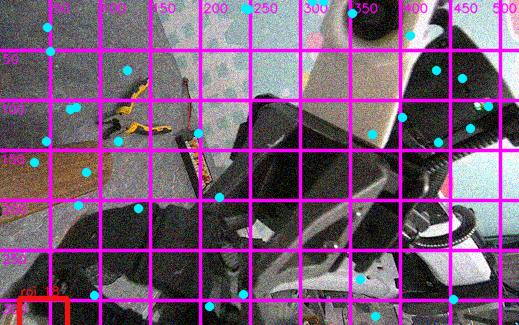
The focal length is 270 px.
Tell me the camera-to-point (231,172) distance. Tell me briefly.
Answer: Depth: 12.8 centimeters.
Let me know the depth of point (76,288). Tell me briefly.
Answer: It's 10.3 centimeters away.
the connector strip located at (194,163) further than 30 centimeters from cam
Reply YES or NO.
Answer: YES
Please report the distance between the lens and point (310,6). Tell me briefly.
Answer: 60.8 centimeters, roughly.
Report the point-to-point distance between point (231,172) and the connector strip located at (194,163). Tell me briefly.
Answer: Close to 46.8 centimeters.
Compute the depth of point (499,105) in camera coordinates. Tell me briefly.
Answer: The depth is 19.7 centimeters.
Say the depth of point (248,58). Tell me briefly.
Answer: It's roughly 66.4 centimeters from the lens.
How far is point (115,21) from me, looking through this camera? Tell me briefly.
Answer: About 46.3 centimeters.
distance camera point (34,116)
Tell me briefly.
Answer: It's 28.3 centimeters away.
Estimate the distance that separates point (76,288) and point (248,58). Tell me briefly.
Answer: About 63.1 centimeters.
